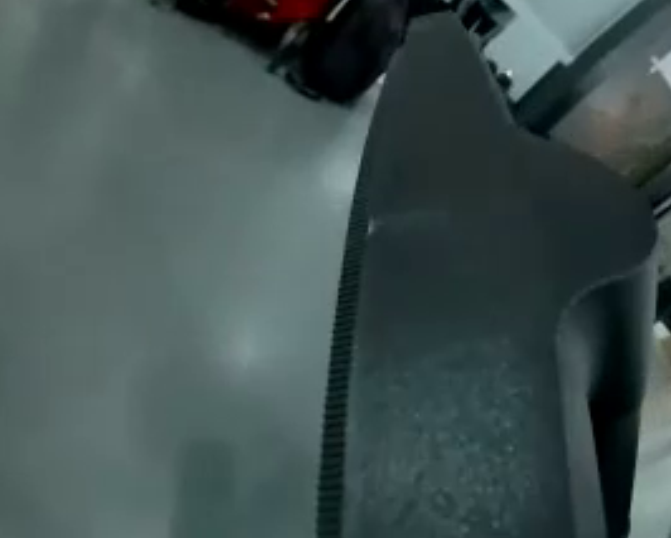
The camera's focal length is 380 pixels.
(1) is the point at (x=240, y=236) behind the point at (x=657, y=117) depth-wise
(yes/no)
Solution: no
(2) is the point at (x=568, y=137) behind the point at (x=667, y=473) depth-wise
(yes/no)
Solution: yes
(3) is the point at (x=303, y=84) behind the point at (x=636, y=89) depth-wise
(yes/no)
Solution: no
(4) What's the straight distance from the point at (x=591, y=59) over to the point at (x=240, y=236)? I need it in m. Tell me briefly.
Solution: Around 1.79 m.
(5) Straight-line distance, the point at (x=303, y=84) to the point at (x=568, y=137)? I need it in m. Tell me briefly.
Solution: Around 1.34 m.
(6) Estimate the real-world distance between the point at (x=636, y=89) and the point at (x=657, y=117). I need it in m. Tell me briefly.
Solution: Somewhere around 0.19 m.
